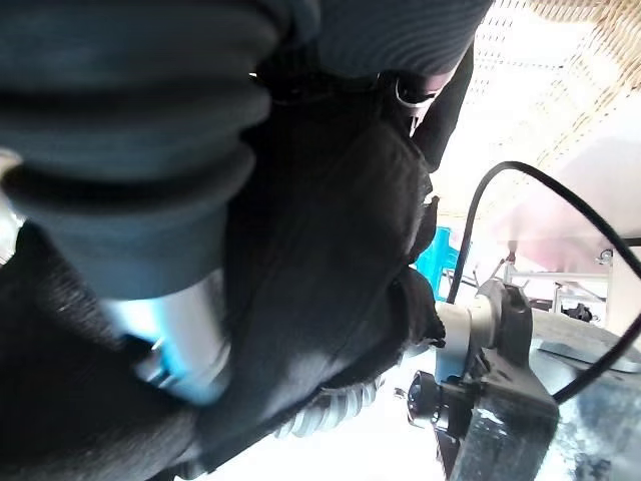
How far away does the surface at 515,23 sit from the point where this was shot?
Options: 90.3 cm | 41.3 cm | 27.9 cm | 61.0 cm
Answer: 27.9 cm
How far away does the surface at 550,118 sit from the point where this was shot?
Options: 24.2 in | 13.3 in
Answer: 13.3 in
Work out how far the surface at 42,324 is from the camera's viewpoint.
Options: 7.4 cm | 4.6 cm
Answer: 7.4 cm
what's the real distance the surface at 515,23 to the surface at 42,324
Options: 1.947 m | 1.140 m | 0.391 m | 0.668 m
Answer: 0.391 m
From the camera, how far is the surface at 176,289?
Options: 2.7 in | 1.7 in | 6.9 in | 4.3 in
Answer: 2.7 in
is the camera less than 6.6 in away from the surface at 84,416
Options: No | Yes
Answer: Yes
